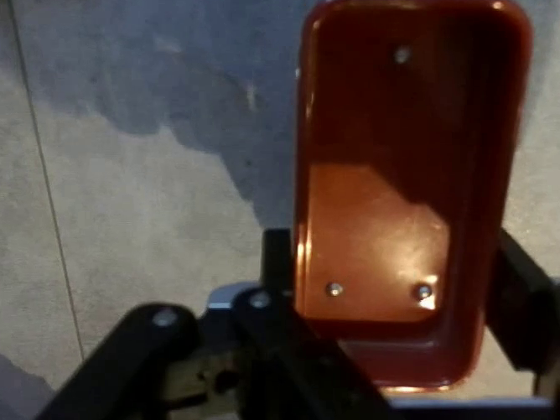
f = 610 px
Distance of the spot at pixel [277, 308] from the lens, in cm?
Approx. 12.2 cm.

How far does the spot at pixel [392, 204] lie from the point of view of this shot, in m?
Approx. 0.152 m.

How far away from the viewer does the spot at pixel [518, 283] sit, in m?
Approx. 0.138 m.

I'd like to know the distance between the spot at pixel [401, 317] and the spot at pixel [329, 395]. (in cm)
Approx. 7.9 cm.

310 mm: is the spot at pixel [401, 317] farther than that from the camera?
No.

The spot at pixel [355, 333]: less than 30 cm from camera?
Yes.

